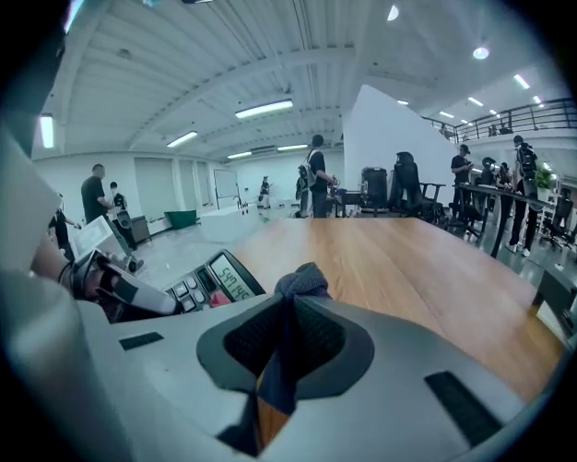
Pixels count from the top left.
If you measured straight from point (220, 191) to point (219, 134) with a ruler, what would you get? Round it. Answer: 1.8 metres.
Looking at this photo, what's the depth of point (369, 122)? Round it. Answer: 2.4 metres.
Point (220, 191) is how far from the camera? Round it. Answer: 4.0 metres.
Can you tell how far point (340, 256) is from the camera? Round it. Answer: 0.4 metres.
